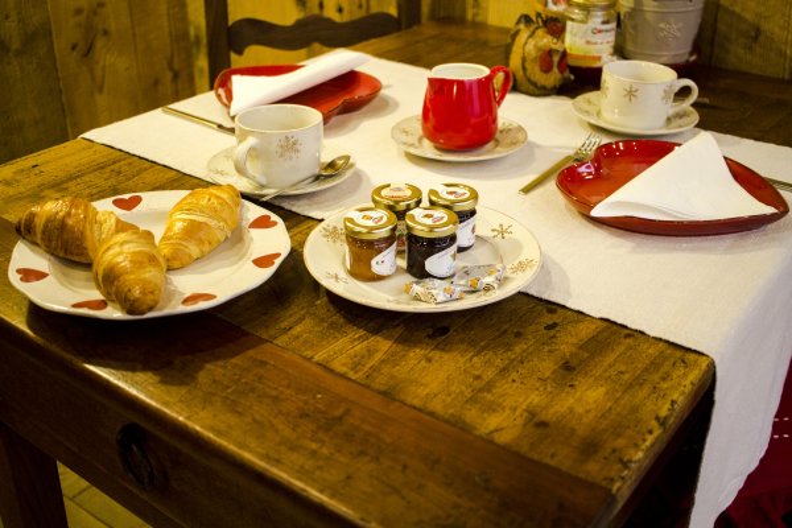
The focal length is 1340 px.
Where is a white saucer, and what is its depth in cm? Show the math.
Location: (255, 189)
Edge pixels: (209, 173), (349, 176)
Span in pixels = sqrt((349 - 209)^2 + (176 - 173)^2) = 140 px
Actual span: about 14.0 cm
Distance = focal length * actual span / span in pixels = 1340 * 14.0 / 140 = 134.0 cm
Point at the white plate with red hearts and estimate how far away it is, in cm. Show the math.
Location: (180, 285)
Edge pixels: (11, 283), (291, 246)
Span in pixels = sqrt((291 - 11)^2 + (283 - 246)^2) = 282 px
Actual span: about 24.1 cm
Distance = focal length * actual span / span in pixels = 1340 * 24.1 / 282 = 114.5 cm
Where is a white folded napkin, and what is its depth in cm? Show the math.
Location: (684, 188)
Edge pixels: (592, 210), (774, 209)
Span in pixels = sqrt((774 - 592)^2 + (210 - 209)^2) = 182 px
Actual span: about 17.1 cm
Distance = focal length * actual span / span in pixels = 1340 * 17.1 / 182 = 125.9 cm
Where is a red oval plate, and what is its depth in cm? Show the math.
Location: (640, 159)
Edge pixels: (559, 174), (788, 211)
Span in pixels = sqrt((788 - 559)^2 + (211 - 174)^2) = 232 px
Actual span: about 23.3 cm
Distance = focal length * actual span / span in pixels = 1340 * 23.3 / 232 = 134.6 cm
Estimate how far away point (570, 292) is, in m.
1.152
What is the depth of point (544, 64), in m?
1.585
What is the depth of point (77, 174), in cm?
136.7
